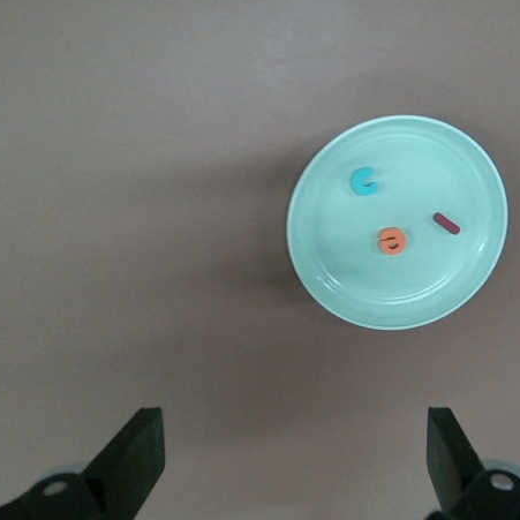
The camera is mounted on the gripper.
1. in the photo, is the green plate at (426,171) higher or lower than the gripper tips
higher
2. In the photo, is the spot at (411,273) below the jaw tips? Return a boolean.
false
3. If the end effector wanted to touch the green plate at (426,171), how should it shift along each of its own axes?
10.0 centimetres right, then 11.0 centimetres up, then 24.8 centimetres forward
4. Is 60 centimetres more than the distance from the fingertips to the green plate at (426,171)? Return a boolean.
true
